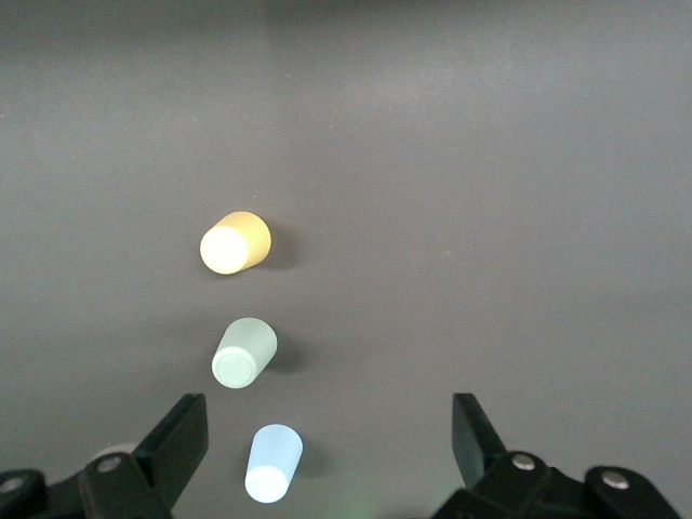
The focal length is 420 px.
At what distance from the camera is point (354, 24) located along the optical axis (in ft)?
1.677

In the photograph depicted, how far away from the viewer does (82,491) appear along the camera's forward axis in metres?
0.099

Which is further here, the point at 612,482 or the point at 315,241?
the point at 315,241

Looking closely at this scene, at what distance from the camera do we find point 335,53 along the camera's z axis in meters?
0.518

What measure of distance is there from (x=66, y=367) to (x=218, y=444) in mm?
252

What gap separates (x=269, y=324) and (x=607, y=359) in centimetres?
49.3

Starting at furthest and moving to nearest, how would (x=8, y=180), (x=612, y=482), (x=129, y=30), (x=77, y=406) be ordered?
(x=77, y=406) > (x=8, y=180) > (x=129, y=30) > (x=612, y=482)

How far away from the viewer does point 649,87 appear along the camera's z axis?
52.5cm

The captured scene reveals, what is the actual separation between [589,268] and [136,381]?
26.43 inches

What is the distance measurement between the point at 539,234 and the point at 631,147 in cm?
16.0

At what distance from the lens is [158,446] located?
11.7 cm

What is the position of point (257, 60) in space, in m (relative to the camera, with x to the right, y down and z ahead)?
(-0.114, -0.251, 0.520)

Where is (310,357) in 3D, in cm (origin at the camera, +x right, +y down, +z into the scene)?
(-5.5, 14.0, 60.7)

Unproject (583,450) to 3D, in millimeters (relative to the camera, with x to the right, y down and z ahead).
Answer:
(361, 292, 639)

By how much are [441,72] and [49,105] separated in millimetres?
503

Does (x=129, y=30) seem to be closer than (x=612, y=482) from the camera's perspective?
No

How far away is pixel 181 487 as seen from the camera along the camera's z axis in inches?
5.11

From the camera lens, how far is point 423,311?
0.591 m

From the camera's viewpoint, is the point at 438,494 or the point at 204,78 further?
the point at 438,494

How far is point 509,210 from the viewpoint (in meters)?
0.560

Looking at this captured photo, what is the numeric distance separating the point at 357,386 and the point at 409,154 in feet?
1.112

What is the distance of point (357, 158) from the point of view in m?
0.545

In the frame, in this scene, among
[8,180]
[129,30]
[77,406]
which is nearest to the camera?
[129,30]
